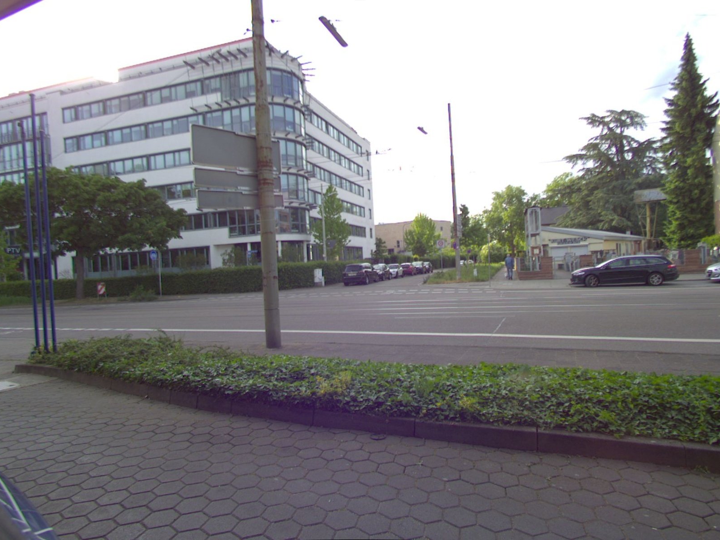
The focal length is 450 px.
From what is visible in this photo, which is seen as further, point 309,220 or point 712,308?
point 309,220

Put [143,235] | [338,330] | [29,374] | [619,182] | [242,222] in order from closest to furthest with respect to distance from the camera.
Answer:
[29,374], [338,330], [143,235], [242,222], [619,182]

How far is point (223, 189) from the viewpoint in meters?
8.87

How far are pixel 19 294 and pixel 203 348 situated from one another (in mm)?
39607

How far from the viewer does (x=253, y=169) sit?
945cm

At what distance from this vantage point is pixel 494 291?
2378cm

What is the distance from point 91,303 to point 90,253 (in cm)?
342

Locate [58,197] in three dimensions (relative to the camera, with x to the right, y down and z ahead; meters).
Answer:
(-19.64, -4.57, 29.32)

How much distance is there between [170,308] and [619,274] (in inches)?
922

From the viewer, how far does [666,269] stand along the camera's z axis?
2162 centimetres

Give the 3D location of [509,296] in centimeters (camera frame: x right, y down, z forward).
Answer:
(657, 112, 1970)

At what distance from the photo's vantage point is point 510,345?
8.99 metres

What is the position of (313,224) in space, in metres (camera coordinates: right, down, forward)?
(-5.40, -5.10, 52.08)

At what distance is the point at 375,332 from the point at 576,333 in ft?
15.4

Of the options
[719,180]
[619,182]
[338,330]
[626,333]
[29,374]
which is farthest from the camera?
[619,182]

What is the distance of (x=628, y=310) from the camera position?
40.7ft

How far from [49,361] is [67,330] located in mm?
9882

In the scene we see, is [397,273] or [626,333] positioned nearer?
[626,333]

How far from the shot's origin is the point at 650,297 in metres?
15.7

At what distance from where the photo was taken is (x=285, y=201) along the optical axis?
9874 millimetres

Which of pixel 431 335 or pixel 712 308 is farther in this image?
pixel 712 308

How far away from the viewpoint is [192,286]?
111 ft

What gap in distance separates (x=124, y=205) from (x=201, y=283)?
7391mm
